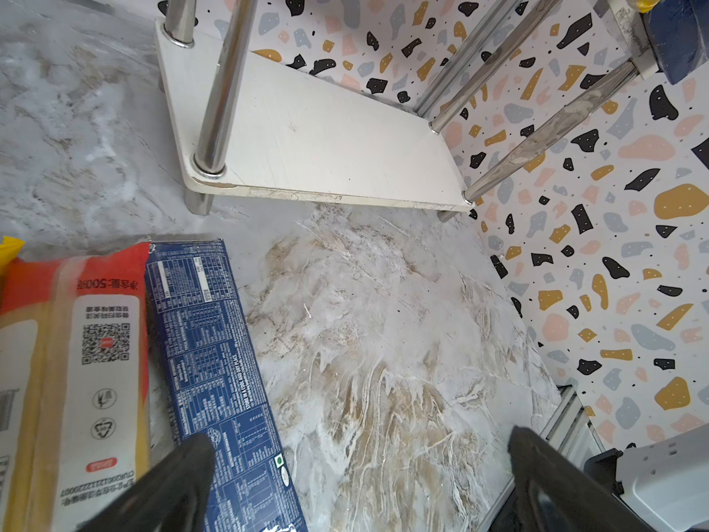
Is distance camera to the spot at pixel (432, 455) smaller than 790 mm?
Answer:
Yes.
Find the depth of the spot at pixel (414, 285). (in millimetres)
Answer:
480 mm.
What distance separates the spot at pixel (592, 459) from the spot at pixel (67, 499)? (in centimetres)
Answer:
52.1 cm.
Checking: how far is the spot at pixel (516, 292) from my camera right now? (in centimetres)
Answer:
69.9 cm.
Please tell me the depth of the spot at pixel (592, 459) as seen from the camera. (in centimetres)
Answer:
36.8 cm.
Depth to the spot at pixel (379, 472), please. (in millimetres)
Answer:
316 mm.
